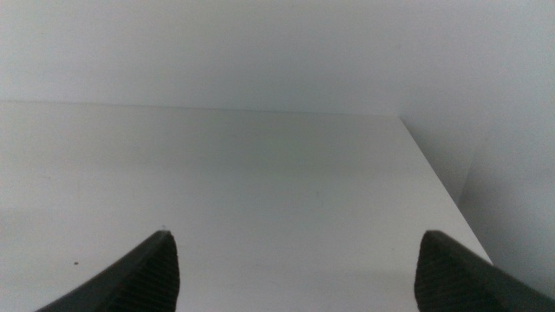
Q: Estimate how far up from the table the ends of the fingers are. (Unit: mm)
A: around 161 millimetres
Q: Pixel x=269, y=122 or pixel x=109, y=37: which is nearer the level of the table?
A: pixel x=269, y=122
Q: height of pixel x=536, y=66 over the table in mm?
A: around 112 millimetres
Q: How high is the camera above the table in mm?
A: around 246 millimetres
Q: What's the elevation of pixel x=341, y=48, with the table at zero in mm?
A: around 110 millimetres
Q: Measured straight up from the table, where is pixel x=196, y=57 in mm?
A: around 87 millimetres
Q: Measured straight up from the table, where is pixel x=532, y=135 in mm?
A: around 25 millimetres
